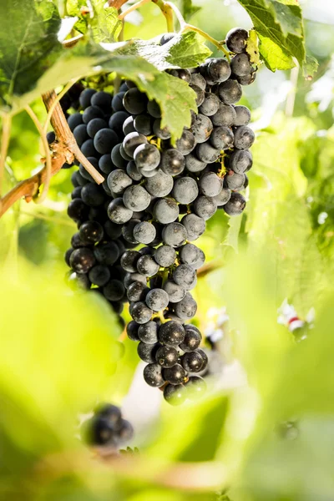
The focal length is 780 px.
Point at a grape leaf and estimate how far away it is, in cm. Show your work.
Location: (170, 51)
Opposite edges: (103, 46), (210, 51)
Size in pixels = √((210 - 103)² + (51 - 46)²) = 107 px
Actual size ≈ 5.8 cm
Distance = focal length × actual size / size in pixels = 780 × 5.8 / 107 = 42.3 cm
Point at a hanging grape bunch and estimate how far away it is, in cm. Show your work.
Location: (159, 208)
Opposite edges: (146, 382), (169, 34)
Size in pixels = √((169 - 146)² + (382 - 34)²) = 349 px
Actual size ≈ 20.2 cm
Distance = focal length × actual size / size in pixels = 780 × 20.2 / 349 = 45.1 cm
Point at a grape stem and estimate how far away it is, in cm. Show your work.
Location: (46, 154)
Opposite edges: (29, 106), (44, 199)
Size in pixels = √((44 - 29)² + (199 - 106)²) = 94 px
Actual size ≈ 5.1 cm
Distance = focal length × actual size / size in pixels = 780 × 5.1 / 94 = 42.3 cm
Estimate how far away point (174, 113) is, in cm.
40.8
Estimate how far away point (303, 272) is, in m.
0.60
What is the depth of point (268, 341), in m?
0.27
